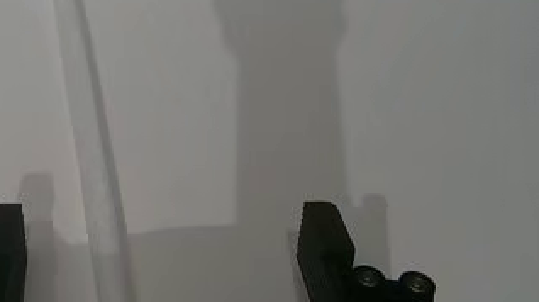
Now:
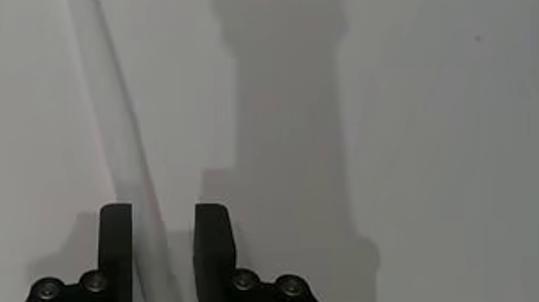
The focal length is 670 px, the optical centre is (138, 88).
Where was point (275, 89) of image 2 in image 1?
[274, 93]
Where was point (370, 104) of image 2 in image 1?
[369, 108]
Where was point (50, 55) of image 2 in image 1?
[49, 60]
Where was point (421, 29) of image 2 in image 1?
[420, 33]
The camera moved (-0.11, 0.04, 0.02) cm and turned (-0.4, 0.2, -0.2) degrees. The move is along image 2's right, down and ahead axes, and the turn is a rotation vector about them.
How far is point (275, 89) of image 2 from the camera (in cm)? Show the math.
In image 1: (274, 93)
Lens distortion: small
Corrected for the turn = (274, 93) rotated by (0.4, -0.2, 0.2) degrees = (272, 89)
Disparity in x = 272 − 275 = -3 px, too small to triangulate
Estimated depth ≈ 22.1 cm
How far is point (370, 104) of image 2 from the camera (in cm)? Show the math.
In image 1: (369, 108)
Lens distortion: small
Corrected for the turn = (369, 108) rotated by (0.4, -0.2, 0.2) degrees = (366, 104)
Disparity in x = 366 − 370 = -4 px, too small to triangulate
Estimated depth ≈ 22.1 cm
